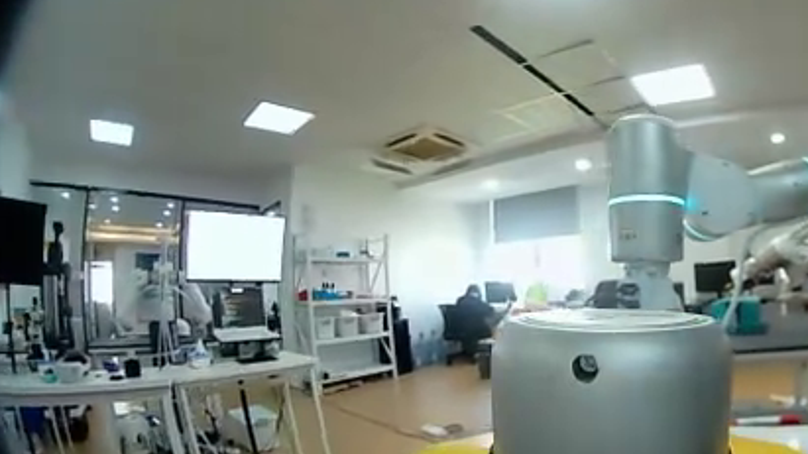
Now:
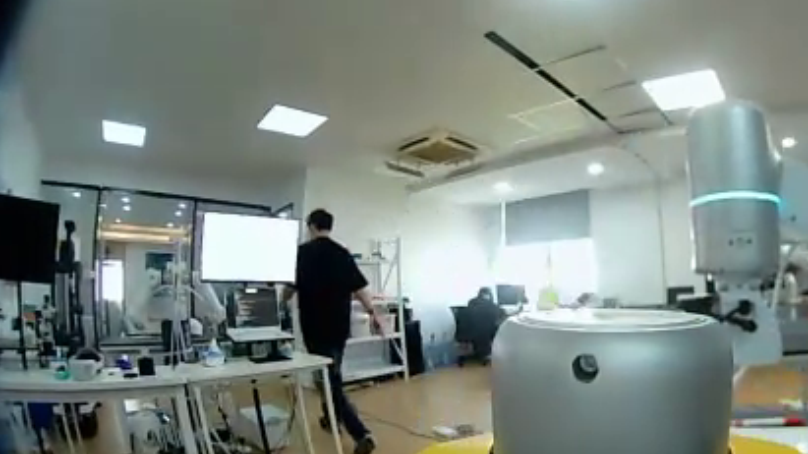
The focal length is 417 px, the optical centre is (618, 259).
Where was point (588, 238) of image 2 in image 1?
[577, 235]
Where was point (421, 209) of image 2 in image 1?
[409, 206]
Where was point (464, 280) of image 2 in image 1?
[452, 277]
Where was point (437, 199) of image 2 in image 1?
[424, 196]
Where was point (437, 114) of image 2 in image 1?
[424, 111]
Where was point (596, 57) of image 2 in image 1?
[584, 52]
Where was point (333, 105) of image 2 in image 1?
[319, 100]
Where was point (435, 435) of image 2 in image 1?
[424, 435]
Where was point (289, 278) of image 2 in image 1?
[276, 277]
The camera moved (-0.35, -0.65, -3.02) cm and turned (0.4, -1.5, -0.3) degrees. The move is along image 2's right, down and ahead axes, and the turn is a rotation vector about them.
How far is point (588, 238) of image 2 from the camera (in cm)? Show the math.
In image 1: (577, 235)
Lens distortion: small
Corrected for the turn = (577, 235) rotated by (-0.4, 1.5, 0.3) degrees = (588, 238)
Disparity in x = 588 - 588 = 0 px, too small to triangulate
Depth ≈ 538.0 cm
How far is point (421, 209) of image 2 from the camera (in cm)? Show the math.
In image 1: (409, 206)
Lens distortion: too large to triangulate
Depth ≈ 521.0 cm
